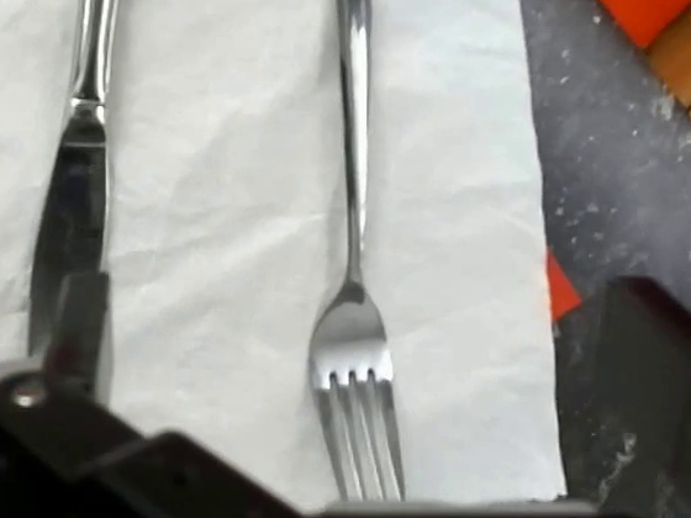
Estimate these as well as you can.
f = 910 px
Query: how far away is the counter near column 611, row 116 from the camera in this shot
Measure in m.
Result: That's 0.314 m.
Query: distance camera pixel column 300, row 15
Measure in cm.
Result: About 27.1 cm from the camera.
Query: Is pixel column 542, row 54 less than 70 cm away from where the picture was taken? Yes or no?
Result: Yes.
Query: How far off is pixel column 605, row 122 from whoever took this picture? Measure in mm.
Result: The camera is 314 mm from pixel column 605, row 122.
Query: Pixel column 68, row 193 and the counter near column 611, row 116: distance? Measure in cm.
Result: Around 17.8 cm, point to point.
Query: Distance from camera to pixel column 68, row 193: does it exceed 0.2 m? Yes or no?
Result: Yes.
